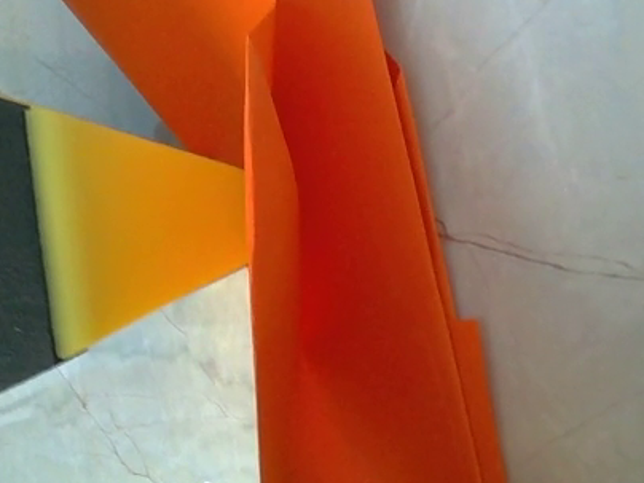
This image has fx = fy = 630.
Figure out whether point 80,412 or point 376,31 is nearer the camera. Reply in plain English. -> Closer: point 376,31
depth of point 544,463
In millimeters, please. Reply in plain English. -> The depth is 84 mm.
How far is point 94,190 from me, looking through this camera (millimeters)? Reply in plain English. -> Roughly 87 mm from the viewpoint.
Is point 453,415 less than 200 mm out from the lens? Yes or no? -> yes
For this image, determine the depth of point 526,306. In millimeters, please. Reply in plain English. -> Point 526,306 sits about 84 mm away.
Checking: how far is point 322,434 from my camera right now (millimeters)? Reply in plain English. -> It's 103 mm away.
